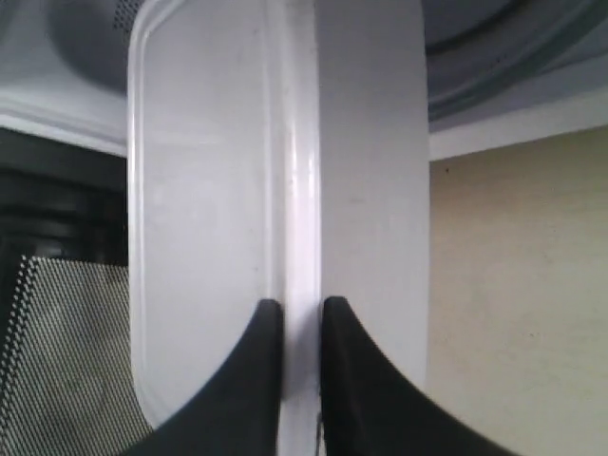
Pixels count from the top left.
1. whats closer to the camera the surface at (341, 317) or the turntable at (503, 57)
The surface at (341, 317).
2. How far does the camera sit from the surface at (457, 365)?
About 243 mm.
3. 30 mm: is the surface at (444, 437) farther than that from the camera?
Yes.
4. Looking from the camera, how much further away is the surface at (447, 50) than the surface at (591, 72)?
About 51 mm.
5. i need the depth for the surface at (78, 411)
About 268 mm.
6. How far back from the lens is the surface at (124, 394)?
About 285 mm.
